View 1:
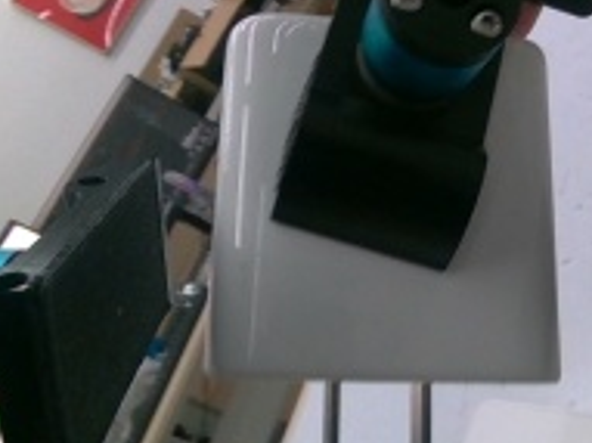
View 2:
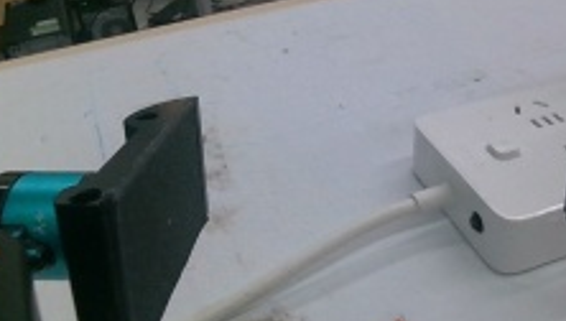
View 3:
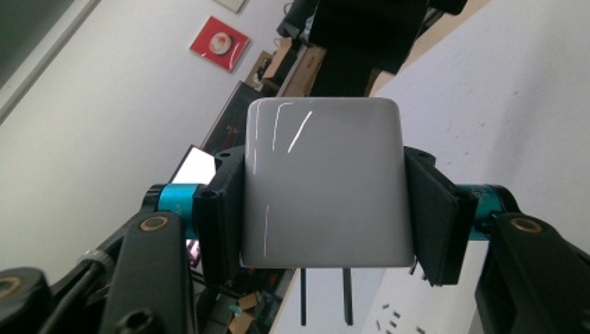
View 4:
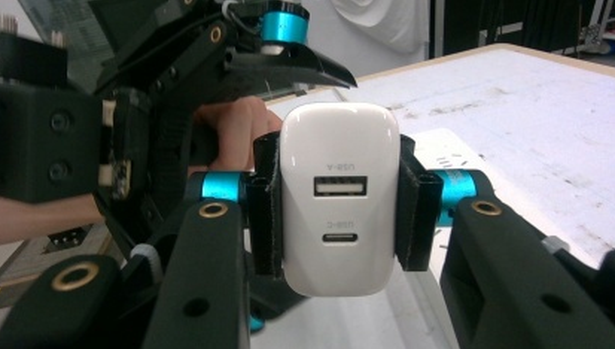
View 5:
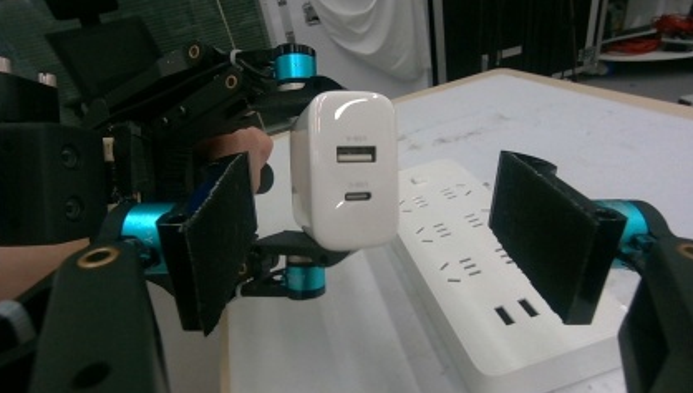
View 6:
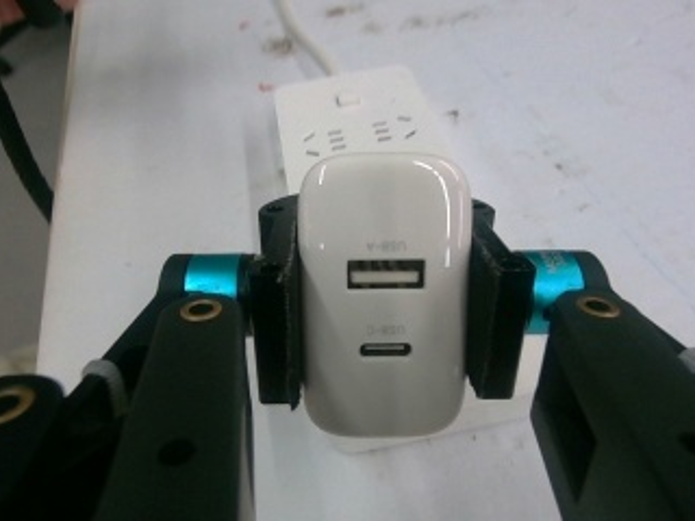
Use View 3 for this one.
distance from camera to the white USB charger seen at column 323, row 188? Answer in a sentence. Seen from the camera, the white USB charger seen at column 323, row 188 lies at a depth of 78 millimeters.
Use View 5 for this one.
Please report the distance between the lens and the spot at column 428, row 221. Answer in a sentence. The image puts the spot at column 428, row 221 at a depth of 277 millimeters.
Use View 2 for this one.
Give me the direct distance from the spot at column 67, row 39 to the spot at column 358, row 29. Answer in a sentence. Between the spot at column 67, row 39 and the spot at column 358, row 29, the distance is 1216 millimeters.
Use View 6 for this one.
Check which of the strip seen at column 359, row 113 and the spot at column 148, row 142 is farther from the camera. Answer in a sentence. Given the strip seen at column 359, row 113 and the spot at column 148, row 142, the farther one from the lens is the spot at column 148, row 142.
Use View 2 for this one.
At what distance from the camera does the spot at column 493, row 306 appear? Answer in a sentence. The distance from the camera to the spot at column 493, row 306 is 211 millimeters.
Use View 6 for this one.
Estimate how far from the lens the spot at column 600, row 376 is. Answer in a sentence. The spot at column 600, row 376 has a depth from the camera of 62 millimeters.
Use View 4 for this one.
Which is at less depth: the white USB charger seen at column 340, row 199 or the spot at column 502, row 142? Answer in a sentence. Depth-wise, of the white USB charger seen at column 340, row 199 and the spot at column 502, row 142, the nearer is the white USB charger seen at column 340, row 199.
